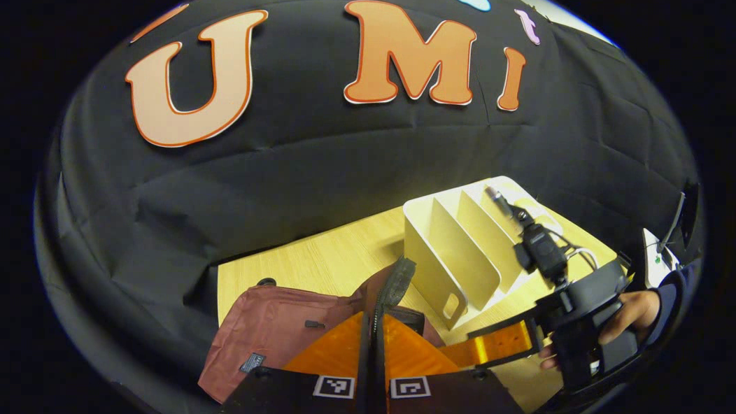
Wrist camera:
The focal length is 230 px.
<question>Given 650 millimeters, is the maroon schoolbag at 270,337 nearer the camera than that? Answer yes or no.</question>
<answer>Yes.</answer>
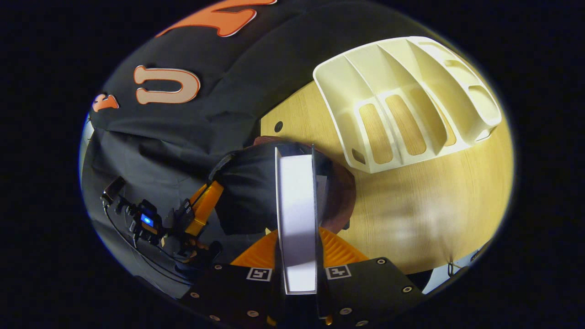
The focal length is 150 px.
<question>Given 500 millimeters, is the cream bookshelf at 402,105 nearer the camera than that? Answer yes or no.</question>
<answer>Yes.</answer>
